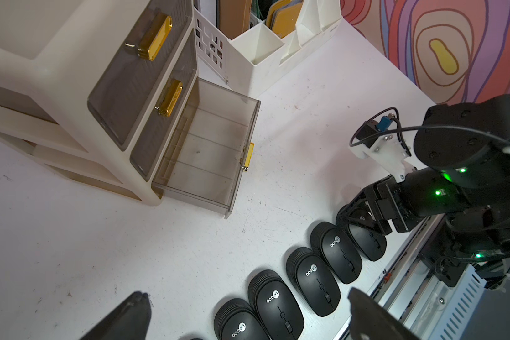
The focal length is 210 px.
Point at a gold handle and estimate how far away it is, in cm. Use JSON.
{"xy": [167, 106], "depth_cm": 24.5}
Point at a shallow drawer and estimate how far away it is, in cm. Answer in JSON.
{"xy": [202, 165], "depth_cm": 37.1}
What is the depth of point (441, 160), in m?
0.20
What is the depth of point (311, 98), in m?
0.47
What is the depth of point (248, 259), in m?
0.34
